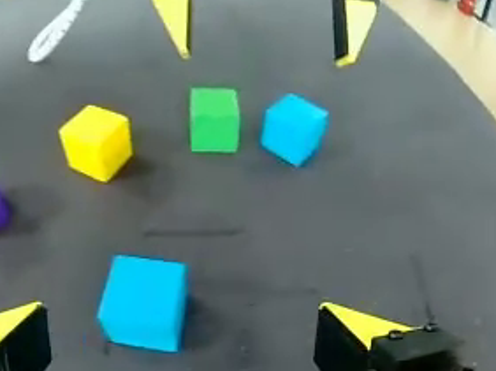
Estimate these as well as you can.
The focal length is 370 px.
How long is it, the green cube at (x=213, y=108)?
Probably 41 mm.
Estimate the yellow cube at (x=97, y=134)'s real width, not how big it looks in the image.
Roughly 42 mm.
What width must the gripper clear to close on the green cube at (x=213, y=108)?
Around 29 mm, I'd say.
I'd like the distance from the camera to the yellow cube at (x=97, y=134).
207 mm or so.
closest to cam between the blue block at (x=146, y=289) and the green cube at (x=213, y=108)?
It's the blue block.
